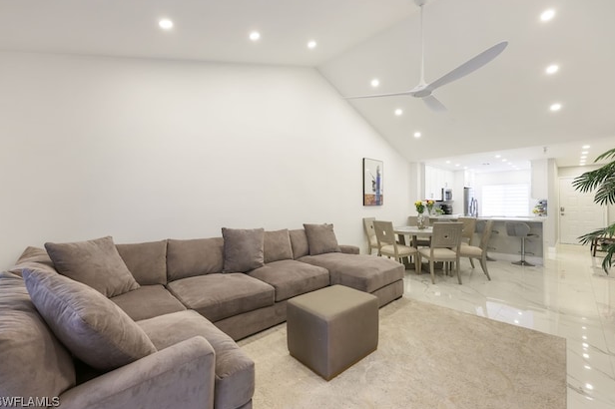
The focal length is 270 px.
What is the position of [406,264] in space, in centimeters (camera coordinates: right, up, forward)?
(195, -118, 526)

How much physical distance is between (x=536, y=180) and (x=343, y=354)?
7895 millimetres

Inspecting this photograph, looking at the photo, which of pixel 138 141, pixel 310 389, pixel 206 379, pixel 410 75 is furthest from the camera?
pixel 410 75

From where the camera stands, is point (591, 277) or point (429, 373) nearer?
point (429, 373)

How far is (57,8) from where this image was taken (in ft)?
6.81

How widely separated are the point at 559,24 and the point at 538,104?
4.54 ft

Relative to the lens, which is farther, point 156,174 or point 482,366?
point 156,174

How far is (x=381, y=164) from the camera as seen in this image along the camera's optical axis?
19.7 ft

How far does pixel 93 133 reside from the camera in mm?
2834

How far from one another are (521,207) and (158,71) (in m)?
10.5

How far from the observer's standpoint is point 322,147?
4.81m

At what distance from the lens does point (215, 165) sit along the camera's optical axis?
3.59 meters

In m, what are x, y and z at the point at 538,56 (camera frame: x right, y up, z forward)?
(2.98, 1.92, 3.40)

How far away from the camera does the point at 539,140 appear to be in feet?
16.1

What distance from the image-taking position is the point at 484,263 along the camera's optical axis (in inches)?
171

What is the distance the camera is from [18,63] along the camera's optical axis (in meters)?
2.54

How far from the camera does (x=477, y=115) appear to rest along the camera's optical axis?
4.66 metres

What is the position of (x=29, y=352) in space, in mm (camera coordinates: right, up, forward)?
(-969, -516, 952)

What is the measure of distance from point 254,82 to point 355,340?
3.61 m

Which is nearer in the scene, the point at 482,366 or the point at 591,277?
the point at 482,366

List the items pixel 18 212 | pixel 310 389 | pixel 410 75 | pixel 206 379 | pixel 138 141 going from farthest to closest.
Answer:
pixel 410 75 > pixel 138 141 > pixel 18 212 > pixel 310 389 > pixel 206 379

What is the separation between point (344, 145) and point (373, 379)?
4.07 meters

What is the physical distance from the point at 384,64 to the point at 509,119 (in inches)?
93.9
